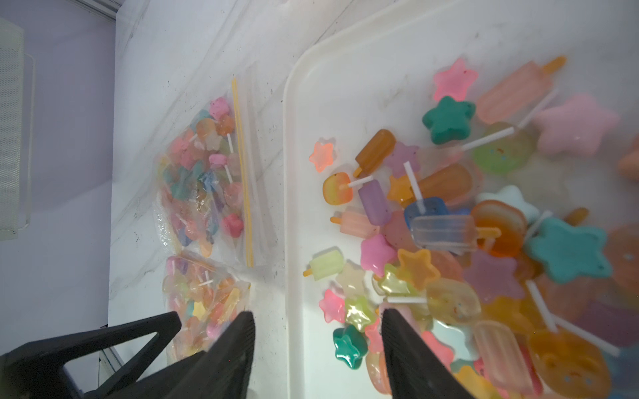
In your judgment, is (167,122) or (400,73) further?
(167,122)

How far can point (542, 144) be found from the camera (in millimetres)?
97

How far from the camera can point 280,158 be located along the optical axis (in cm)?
20.4

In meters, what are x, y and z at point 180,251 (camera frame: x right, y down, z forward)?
(-0.181, 0.072, 0.302)

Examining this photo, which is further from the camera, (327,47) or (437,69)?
(327,47)

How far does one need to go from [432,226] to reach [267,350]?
0.189 m

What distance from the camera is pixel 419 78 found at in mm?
134

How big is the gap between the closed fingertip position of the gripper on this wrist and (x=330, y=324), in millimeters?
82

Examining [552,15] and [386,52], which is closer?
[552,15]

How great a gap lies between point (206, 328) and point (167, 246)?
5.71 inches

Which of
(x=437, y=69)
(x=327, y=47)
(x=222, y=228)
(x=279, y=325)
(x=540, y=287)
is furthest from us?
(x=222, y=228)

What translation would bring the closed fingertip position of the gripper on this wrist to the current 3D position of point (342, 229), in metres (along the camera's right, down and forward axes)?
(0.019, -0.028, 0.064)

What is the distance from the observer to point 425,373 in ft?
0.203

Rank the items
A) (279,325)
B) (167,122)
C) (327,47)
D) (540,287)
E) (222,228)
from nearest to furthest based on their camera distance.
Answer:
(540,287) < (327,47) < (279,325) < (222,228) < (167,122)

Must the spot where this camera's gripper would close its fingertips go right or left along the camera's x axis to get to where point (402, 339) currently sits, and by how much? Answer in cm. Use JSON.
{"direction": "right", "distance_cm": 2.9}

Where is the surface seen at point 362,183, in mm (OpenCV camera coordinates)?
(32, -7, 148)

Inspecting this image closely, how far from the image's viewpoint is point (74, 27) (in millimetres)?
481

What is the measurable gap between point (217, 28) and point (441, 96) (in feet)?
0.884

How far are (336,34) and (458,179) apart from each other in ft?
0.403

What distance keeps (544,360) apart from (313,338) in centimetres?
13.4

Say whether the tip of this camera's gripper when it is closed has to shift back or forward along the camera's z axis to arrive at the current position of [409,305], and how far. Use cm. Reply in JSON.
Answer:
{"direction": "forward", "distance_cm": 2.4}

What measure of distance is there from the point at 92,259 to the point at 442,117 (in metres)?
0.731

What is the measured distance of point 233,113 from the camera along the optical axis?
0.780 feet

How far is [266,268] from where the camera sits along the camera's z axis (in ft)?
0.695

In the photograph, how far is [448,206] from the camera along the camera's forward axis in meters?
0.112

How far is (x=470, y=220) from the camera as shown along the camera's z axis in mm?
97

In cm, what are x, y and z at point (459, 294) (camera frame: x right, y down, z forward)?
(6.7, 4.3, 10.4)
